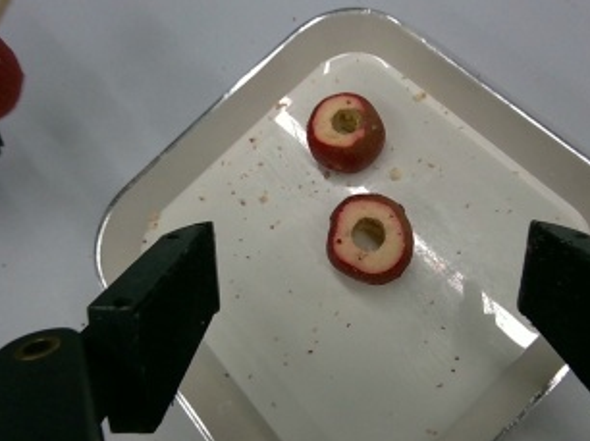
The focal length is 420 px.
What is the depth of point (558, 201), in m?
0.15
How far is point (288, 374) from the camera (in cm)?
14.8
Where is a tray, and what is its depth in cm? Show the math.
Position in the image: (342, 363)
Edge pixels: (211, 110), (519, 418)
Size in the image = sqrt((519 - 211)^2 + (418 - 110)^2) = 436 px
Actual size ≈ 15.0 cm
Depth = focal length * actual size / size in the image = 420 * 15.0 / 436 = 14.4 cm
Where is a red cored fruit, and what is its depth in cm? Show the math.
Position in the image: (369, 241)
Edge pixels: (370, 195), (370, 284)
Size in the image = 284 - 195 = 89 px
Actual size ≈ 2.9 cm
Depth = focal length * actual size / size in the image = 420 * 2.9 / 89 = 13.7 cm
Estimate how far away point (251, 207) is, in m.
0.17
